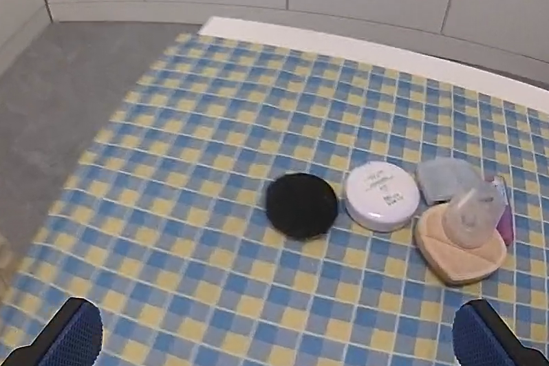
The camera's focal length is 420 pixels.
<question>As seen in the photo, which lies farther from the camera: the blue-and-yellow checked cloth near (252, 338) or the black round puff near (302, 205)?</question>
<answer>black round puff</answer>
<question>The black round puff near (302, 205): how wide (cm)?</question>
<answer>5.3</answer>
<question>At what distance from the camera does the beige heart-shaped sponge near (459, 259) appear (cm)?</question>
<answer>26.7</answer>
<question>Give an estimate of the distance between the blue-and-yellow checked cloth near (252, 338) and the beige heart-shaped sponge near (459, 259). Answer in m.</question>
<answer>0.148</answer>
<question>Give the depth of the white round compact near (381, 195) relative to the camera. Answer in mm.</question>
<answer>300</answer>
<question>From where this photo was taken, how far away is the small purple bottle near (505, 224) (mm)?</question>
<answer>286</answer>
